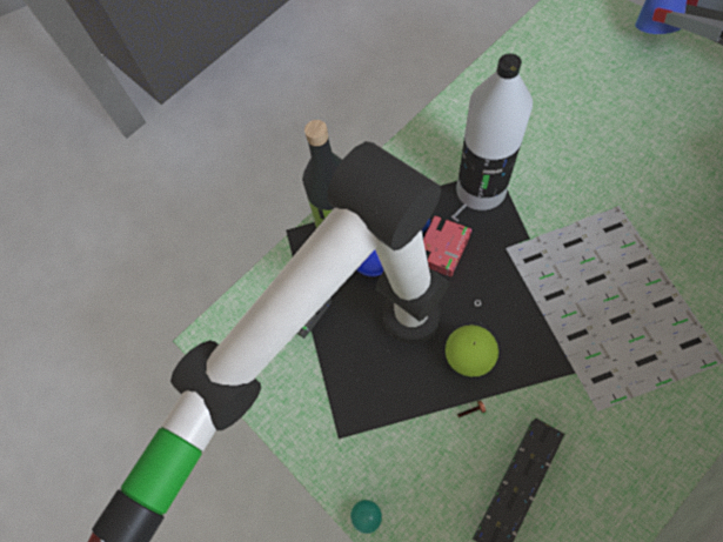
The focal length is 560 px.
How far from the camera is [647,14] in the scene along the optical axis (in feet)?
3.517

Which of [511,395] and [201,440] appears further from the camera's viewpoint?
[511,395]

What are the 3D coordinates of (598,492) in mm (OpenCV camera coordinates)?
(339, 317, 825)

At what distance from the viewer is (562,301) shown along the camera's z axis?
3.087 ft

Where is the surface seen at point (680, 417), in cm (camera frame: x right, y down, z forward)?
(46.9, 21.7, 85.9)

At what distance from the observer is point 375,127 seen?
212.0 cm

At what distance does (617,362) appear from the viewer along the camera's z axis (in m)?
0.895

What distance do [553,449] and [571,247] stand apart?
0.346 m

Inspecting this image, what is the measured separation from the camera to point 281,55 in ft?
7.563

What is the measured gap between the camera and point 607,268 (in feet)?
3.145

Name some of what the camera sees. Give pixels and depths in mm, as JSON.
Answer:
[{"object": "bottle", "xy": [494, 135], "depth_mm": 828}, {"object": "box", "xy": [444, 245], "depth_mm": 967}, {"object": "cup", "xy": [665, 0], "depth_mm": 1041}]

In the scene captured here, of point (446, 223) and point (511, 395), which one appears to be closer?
point (511, 395)

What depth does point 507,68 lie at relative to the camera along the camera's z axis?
0.750m

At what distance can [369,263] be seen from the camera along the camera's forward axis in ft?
3.247

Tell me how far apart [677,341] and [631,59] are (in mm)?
570

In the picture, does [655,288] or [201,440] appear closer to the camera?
[201,440]

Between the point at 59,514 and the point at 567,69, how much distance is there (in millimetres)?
1809

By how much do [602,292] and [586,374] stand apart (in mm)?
143
